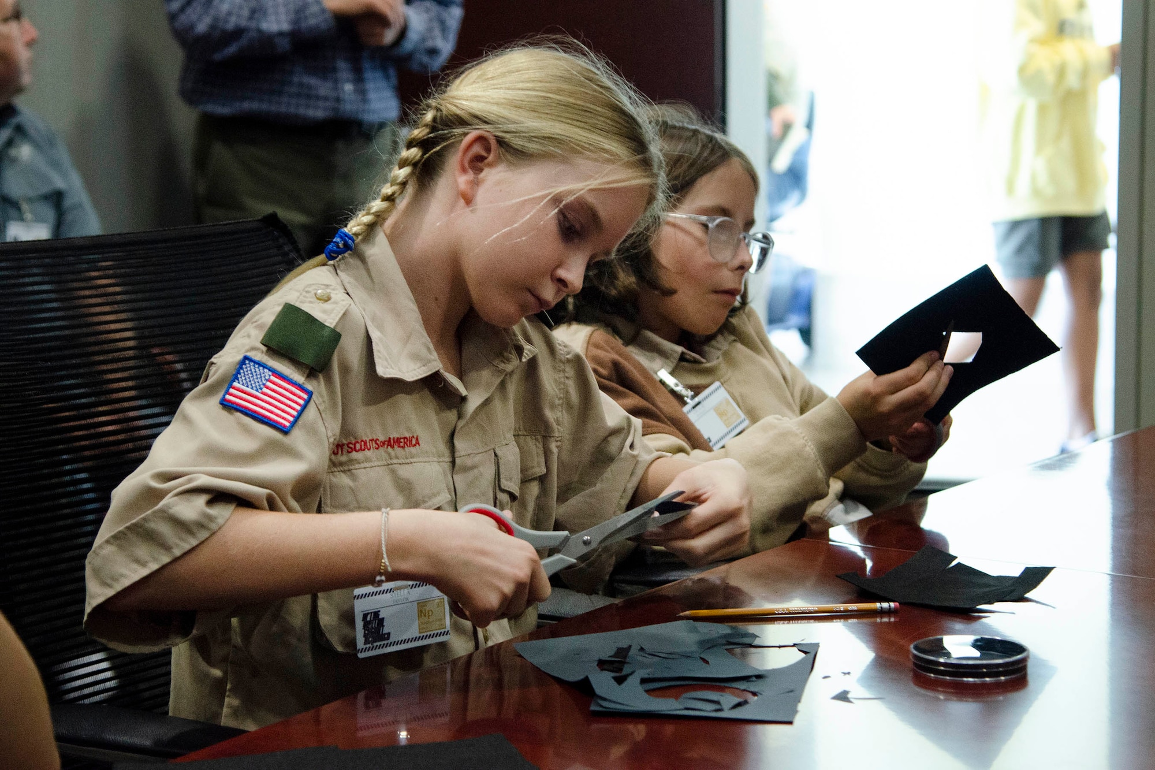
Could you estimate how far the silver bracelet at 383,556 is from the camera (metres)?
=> 1.373 metres.
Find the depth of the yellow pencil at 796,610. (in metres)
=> 1.439 metres.
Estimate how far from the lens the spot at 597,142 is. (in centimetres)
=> 161.4 centimetres.
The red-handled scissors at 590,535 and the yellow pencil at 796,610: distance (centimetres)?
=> 18.8 centimetres.
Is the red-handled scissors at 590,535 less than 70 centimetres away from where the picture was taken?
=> No.
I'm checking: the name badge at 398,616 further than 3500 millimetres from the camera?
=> No.
